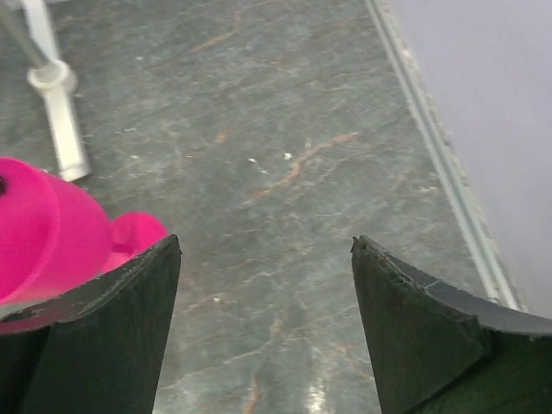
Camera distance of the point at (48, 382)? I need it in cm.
6 cm.

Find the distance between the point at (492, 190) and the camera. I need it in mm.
455 mm.

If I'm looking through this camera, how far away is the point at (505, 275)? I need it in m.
0.44 m.

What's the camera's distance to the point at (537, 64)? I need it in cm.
36 cm.

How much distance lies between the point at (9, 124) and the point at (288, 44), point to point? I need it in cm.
43 cm.

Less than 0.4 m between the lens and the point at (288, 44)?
No.

